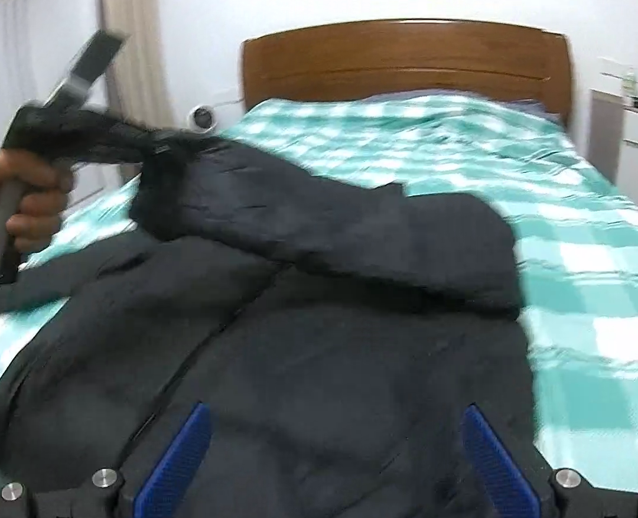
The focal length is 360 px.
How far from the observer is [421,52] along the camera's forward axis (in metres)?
1.568

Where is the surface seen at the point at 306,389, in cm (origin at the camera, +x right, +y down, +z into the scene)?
(-0.8, 8.1, 21.7)

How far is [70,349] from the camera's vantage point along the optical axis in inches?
11.51

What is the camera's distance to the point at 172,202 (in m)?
0.306

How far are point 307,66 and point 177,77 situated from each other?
105.3 centimetres

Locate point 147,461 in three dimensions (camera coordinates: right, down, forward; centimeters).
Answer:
(-4.3, 4.9, 7.2)

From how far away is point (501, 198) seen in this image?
645mm

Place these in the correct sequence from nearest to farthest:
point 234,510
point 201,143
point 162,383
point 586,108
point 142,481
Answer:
point 142,481 < point 234,510 < point 162,383 < point 201,143 < point 586,108

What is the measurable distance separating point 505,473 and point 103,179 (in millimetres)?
2600

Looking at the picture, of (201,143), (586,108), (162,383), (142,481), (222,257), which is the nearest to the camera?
(142,481)

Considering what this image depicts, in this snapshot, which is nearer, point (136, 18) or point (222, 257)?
point (222, 257)

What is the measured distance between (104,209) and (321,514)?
36.20 inches

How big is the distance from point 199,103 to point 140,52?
1.934ft

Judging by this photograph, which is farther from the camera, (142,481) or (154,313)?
(154,313)

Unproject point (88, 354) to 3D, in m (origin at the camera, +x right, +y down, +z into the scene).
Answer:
(-0.215, 0.082, 0.278)

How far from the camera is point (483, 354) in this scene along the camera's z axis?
0.758ft

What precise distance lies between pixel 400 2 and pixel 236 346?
1974 mm

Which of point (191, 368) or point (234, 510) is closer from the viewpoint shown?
point (234, 510)

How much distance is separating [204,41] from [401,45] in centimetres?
129.1

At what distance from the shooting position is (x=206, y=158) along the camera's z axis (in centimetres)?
31.9

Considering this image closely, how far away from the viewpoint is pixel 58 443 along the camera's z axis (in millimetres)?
194

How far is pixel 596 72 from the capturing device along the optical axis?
129.1 centimetres

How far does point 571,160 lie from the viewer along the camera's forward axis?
0.833 metres
